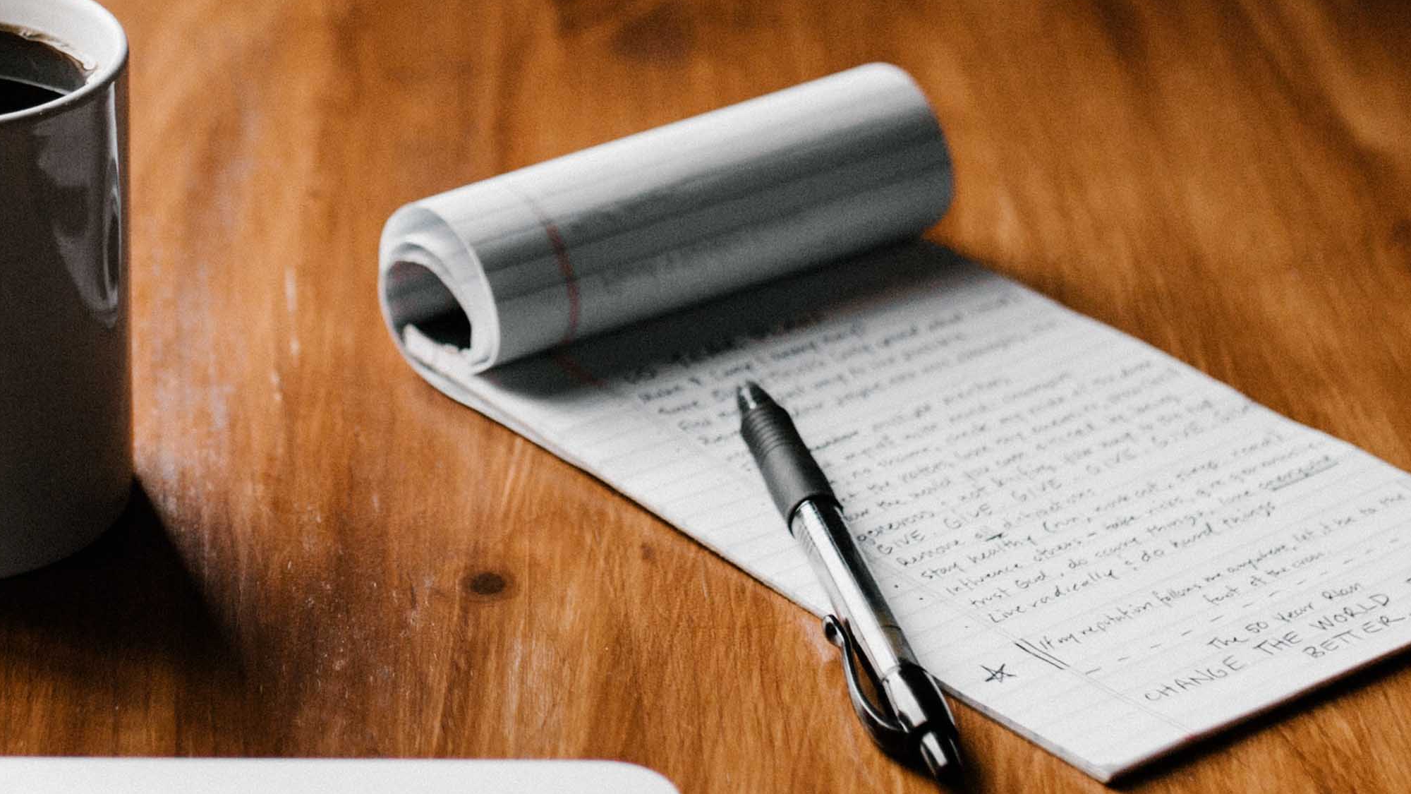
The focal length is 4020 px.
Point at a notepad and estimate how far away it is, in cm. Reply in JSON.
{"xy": [932, 428], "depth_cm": 69.7}
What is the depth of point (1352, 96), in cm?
83.5
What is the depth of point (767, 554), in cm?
66.2
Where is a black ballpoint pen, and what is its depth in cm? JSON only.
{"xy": [856, 604], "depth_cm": 63.7}
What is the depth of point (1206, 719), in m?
0.617
